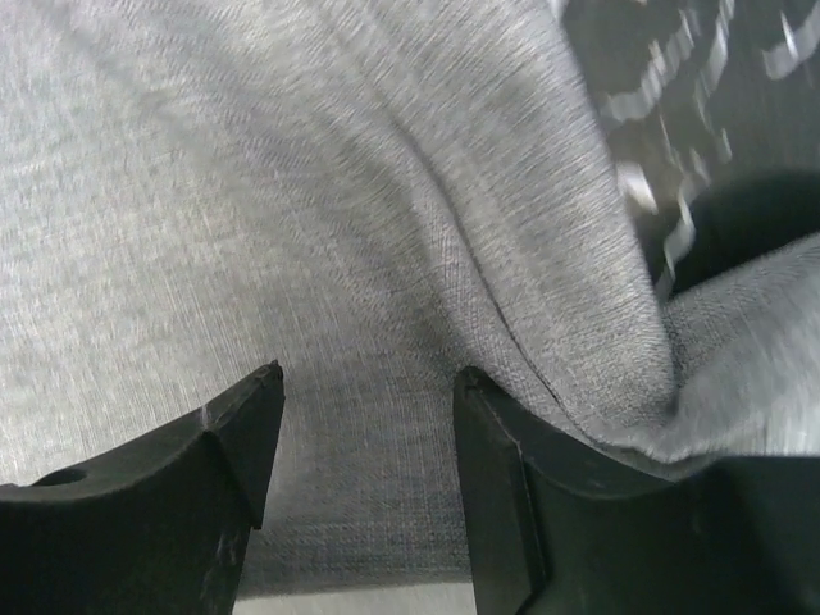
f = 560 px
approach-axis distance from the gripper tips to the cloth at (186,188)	38 mm.
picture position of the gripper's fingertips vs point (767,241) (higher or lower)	Lower.
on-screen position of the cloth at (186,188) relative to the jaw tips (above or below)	Above.
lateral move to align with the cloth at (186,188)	46 mm to the left.
